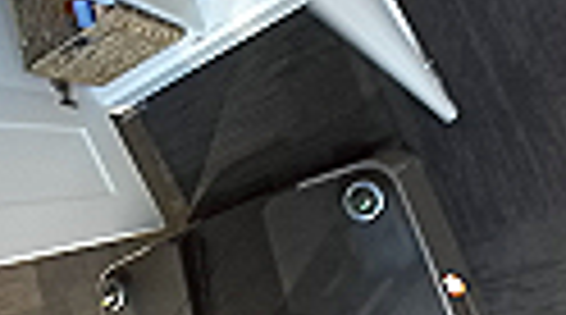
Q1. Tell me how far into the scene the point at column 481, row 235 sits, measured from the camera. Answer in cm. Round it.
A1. ~75 centimeters

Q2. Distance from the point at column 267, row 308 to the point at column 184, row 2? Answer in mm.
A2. ~676 millimeters

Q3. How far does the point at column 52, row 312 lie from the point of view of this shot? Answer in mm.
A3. ~1304 millimeters

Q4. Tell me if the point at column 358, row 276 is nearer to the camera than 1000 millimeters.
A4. yes

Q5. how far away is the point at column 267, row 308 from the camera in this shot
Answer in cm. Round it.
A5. ~67 centimeters

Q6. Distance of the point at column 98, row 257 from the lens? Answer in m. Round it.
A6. ~1.21 meters

